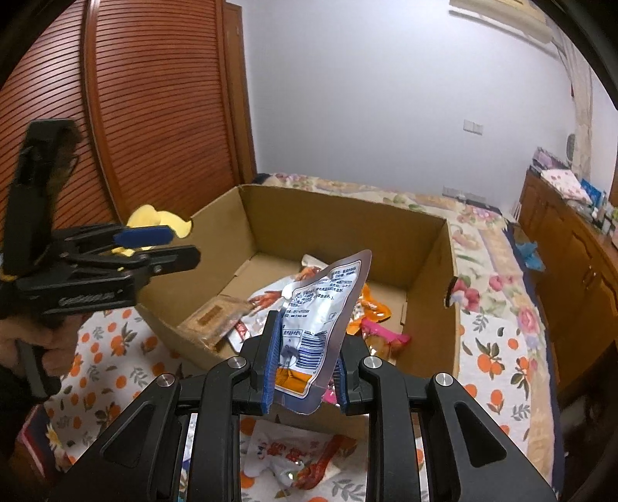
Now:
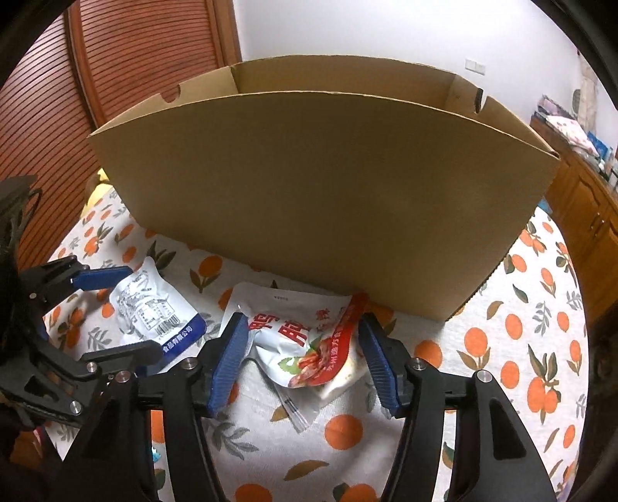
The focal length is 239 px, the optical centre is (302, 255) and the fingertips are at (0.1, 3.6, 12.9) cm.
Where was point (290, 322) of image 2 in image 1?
[293, 450]
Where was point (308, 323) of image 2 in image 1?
[305, 450]
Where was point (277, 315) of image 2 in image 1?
[285, 444]
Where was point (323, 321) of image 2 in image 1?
[314, 449]
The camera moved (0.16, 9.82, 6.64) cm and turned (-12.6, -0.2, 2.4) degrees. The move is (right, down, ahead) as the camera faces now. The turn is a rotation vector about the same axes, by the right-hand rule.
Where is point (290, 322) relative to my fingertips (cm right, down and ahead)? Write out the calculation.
Match in image 1: (293, 450)
Lens distortion: too large to triangulate
Estimated depth ~ 13.1 cm
Right of the camera = (x - centre x) * depth / focal length = (290 - 302) * 13.1 / 239 = -0.7 cm
Down from the camera = (y - centre y) * depth / focal length = (322 - 255) * 13.1 / 239 = 3.7 cm
Offset = (right, down, depth) - fingertips = (-0.7, 3.7, 13.1) - (0.1, 3.6, 12.9) = (-0.8, 0.1, 0.2) cm
Between the fingers? yes
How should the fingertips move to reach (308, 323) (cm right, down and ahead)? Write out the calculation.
Match in image 1: (305, 450)
Lens distortion: too large to triangulate
Estimated depth ~ 13.1 cm
Right of the camera = (x - centre x) * depth / focal length = (308 - 302) * 13.1 / 239 = 0.3 cm
Down from the camera = (y - centre y) * depth / focal length = (323 - 255) * 13.1 / 239 = 3.7 cm
Offset = (right, down, depth) - fingertips = (0.3, 3.7, 13.1) - (0.1, 3.6, 12.9) = (0.2, 0.1, 0.2) cm
Between the fingers? yes
